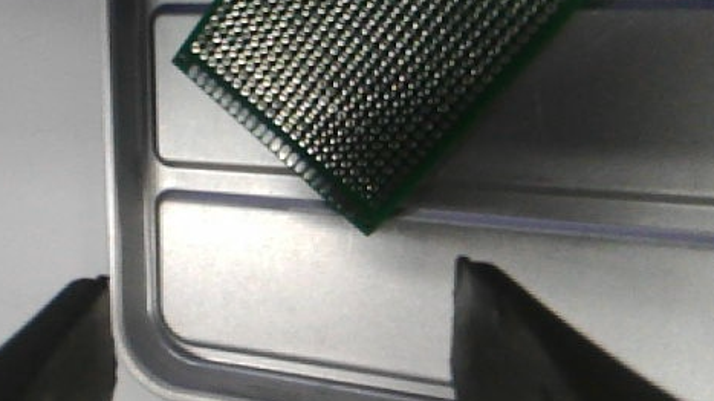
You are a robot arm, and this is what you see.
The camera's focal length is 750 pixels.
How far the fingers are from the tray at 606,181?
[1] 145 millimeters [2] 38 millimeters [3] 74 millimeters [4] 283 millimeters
[3]
